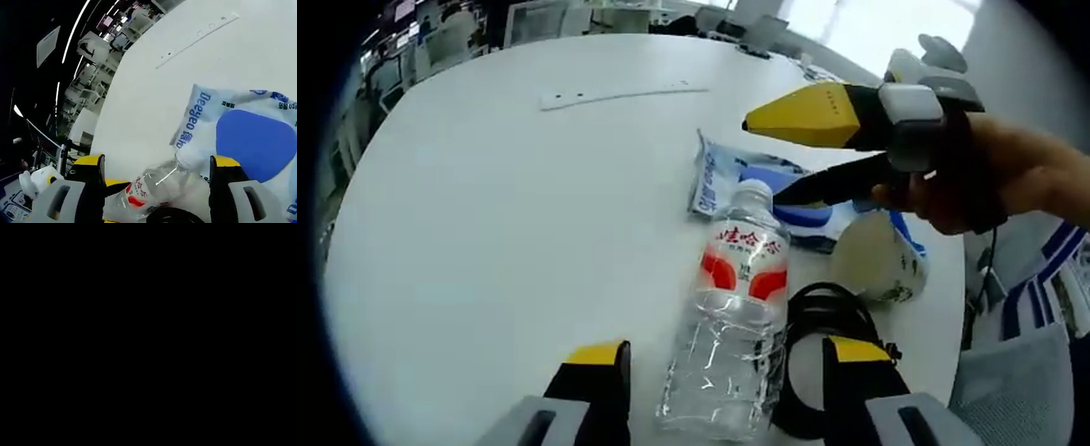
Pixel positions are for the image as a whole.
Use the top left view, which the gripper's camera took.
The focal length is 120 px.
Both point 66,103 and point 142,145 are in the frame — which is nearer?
point 142,145

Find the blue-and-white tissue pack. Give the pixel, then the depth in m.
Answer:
(256,138), 0.089 m

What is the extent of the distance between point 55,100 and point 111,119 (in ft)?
17.922

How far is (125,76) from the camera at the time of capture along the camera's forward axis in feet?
1.910

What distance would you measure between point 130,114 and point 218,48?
0.965 feet

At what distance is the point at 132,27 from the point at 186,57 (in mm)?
2501

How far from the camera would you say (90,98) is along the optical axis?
10.294ft

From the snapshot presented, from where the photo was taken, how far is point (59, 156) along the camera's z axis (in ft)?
1.568

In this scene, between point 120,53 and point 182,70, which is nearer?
point 182,70

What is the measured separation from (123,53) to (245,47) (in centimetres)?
316.7

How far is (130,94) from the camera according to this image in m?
0.430

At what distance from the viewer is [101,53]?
2.837 metres

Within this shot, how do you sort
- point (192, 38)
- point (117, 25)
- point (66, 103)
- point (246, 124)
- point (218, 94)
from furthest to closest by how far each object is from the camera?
point (66, 103) > point (117, 25) > point (192, 38) > point (218, 94) > point (246, 124)

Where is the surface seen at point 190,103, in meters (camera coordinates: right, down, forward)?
(0.060, -0.011, 0.167)

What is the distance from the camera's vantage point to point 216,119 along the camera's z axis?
143mm

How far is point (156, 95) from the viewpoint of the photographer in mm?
296

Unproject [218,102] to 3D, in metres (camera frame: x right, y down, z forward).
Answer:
(0.096, -0.011, 0.146)

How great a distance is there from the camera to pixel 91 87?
4460 millimetres
